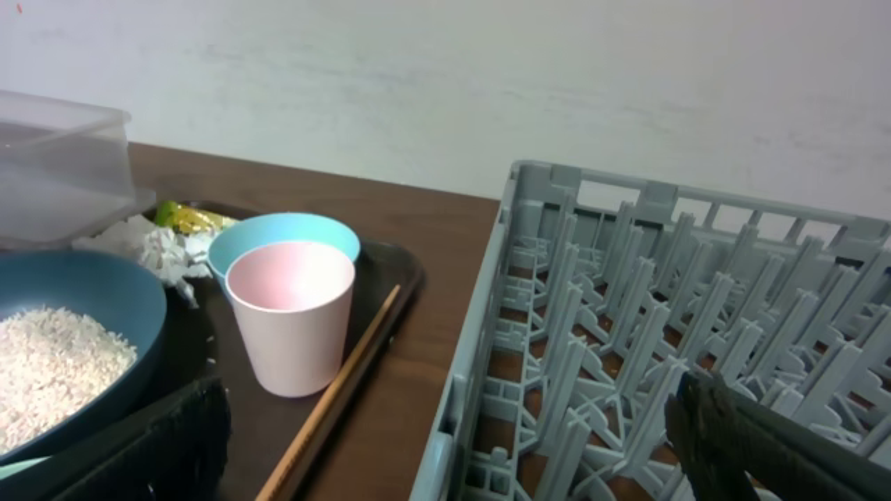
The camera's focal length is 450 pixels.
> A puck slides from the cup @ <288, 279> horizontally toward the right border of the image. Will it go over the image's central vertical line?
yes
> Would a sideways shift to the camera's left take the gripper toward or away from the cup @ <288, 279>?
toward
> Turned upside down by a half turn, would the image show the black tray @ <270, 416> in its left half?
no
